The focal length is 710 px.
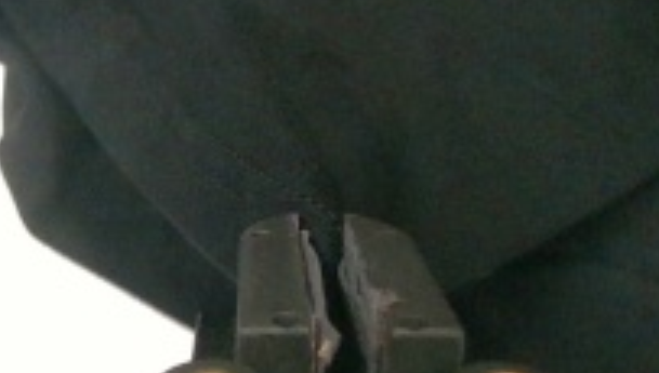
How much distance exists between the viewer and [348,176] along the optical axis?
18.5 centimetres

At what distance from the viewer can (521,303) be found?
17.7 centimetres

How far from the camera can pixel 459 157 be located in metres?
0.20

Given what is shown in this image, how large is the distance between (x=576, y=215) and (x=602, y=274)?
0.02 metres

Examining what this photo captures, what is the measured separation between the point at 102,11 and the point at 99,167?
4.7 cm

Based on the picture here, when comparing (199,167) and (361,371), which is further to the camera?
(199,167)

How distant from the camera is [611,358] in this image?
0.559 feet

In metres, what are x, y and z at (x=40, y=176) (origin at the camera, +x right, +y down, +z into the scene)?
(-0.077, -0.003, 0.182)

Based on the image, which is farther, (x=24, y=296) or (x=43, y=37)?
(x=43, y=37)

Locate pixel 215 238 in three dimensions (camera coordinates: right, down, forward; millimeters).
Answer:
(-28, 13, 169)

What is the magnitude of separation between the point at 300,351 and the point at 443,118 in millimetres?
136

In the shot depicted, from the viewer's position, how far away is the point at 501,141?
20.1 centimetres

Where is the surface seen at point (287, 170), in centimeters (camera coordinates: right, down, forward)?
(-1.1, -0.4, 17.6)

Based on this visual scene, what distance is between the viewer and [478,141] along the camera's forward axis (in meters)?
0.20

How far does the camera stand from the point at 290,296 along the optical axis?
8.4 cm

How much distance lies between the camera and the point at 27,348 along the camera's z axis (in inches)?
6.47

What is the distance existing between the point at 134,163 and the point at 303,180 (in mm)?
44

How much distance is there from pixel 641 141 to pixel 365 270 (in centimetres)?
13.8

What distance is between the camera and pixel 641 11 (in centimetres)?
23.1

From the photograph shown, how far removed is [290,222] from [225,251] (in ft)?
0.19

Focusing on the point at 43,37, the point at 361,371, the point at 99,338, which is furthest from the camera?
the point at 43,37

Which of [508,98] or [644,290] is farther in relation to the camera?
[508,98]

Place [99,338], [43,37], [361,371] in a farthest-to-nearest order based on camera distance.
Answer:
[43,37], [99,338], [361,371]
